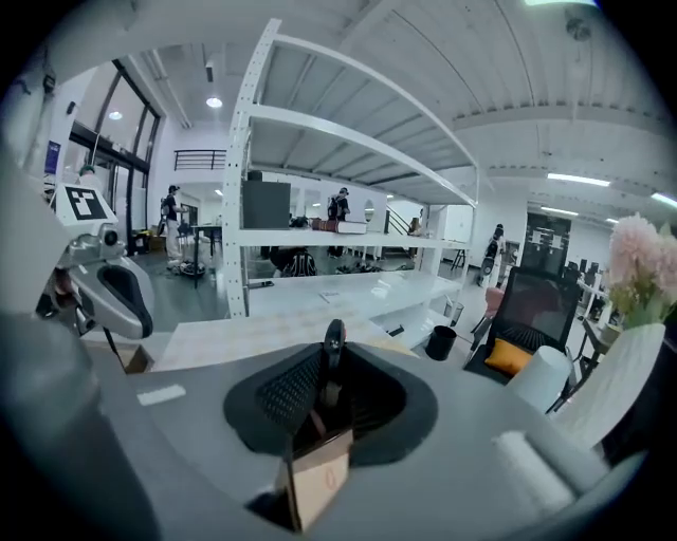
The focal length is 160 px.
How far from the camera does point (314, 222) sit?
72.7 centimetres

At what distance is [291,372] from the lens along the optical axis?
0.067 meters

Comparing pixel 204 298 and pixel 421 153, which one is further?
pixel 204 298

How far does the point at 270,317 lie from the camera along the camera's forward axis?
48.9cm

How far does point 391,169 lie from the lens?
888 mm

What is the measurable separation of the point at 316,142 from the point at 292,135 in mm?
118

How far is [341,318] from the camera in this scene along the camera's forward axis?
52.3cm

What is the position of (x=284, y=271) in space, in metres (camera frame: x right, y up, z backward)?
(-0.766, -0.097, -2.311)

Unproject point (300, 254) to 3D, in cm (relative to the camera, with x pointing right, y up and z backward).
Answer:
(-47.7, 14.3, -216.9)

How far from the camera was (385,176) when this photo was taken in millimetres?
1046

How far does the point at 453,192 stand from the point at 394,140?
67.4 cm

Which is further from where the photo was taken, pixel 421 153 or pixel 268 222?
pixel 421 153

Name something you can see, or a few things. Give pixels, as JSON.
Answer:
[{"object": "black remote control", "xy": [330, 364]}, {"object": "box", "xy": [316, 481]}]

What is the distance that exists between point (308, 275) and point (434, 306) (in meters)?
1.883

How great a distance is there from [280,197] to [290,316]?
0.403 metres

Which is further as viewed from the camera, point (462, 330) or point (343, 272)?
point (343, 272)

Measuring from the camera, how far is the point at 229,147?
36.3cm

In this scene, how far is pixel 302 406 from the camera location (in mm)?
70
